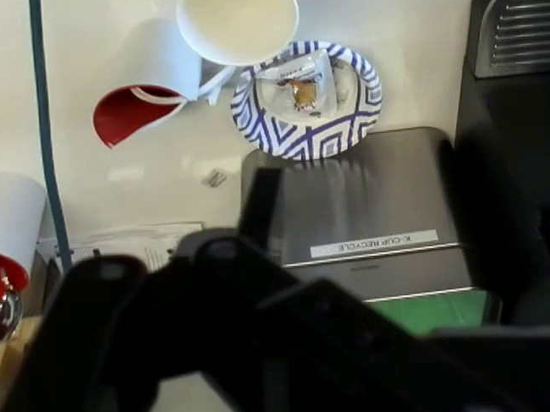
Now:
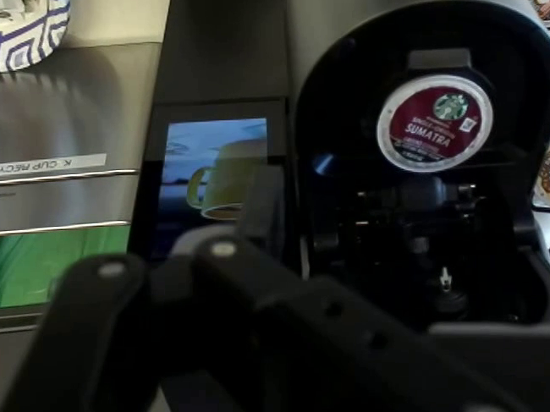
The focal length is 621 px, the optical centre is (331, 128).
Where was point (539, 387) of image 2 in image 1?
on the gripper
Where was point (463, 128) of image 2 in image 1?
out of view
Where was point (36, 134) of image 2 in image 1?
[368, 214]
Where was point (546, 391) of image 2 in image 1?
on the gripper
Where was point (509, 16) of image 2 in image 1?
out of view
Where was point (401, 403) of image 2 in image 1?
on the gripper
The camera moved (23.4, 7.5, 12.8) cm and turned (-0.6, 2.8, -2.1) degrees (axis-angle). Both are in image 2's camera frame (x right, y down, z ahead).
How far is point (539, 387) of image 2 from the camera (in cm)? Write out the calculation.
Match in image 1: it moves with the camera, so can't triangulate
Depth ~ 8.5 cm
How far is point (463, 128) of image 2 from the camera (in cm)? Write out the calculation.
Match in image 1: out of view, so can't triangulate
Depth ~ 26.8 cm
